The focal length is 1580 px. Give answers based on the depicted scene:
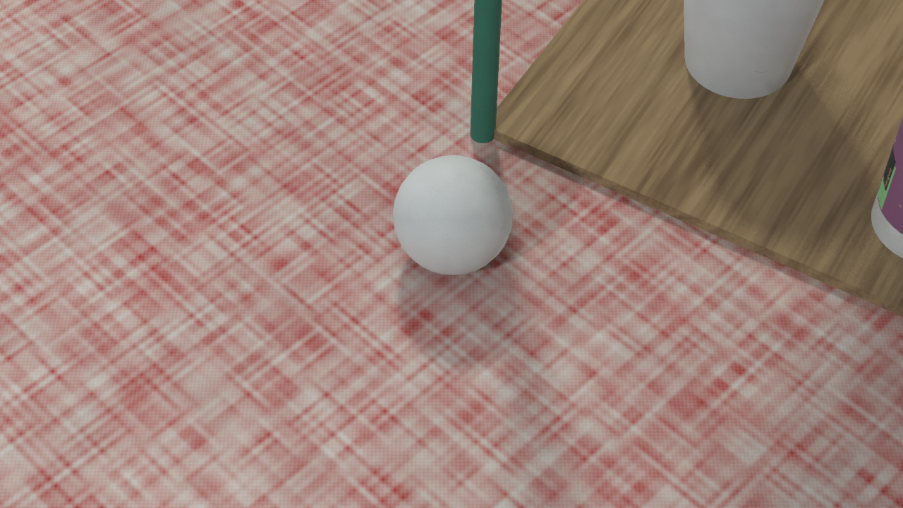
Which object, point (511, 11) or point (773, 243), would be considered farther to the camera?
point (511, 11)

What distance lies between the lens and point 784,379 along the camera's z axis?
2.387 feet

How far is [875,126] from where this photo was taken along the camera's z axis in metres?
0.820

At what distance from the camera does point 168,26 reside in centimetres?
87.0

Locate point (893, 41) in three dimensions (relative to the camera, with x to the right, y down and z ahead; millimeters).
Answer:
(240, -115, 860)

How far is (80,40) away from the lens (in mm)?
862

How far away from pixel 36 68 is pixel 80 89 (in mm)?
31

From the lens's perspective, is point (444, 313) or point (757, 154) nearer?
point (444, 313)

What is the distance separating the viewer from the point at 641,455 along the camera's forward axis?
701 millimetres

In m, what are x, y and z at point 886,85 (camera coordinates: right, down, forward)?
(0.230, -0.089, 0.839)

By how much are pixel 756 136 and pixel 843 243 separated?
79 mm

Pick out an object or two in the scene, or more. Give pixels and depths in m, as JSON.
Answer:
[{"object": "ball", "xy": [452, 214], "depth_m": 0.721}]

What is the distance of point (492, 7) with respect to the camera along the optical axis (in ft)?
2.446

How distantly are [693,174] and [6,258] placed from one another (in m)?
0.341

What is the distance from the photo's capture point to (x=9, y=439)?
70.2 centimetres

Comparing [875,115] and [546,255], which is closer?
[546,255]

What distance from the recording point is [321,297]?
754 millimetres

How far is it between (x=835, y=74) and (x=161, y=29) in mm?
366
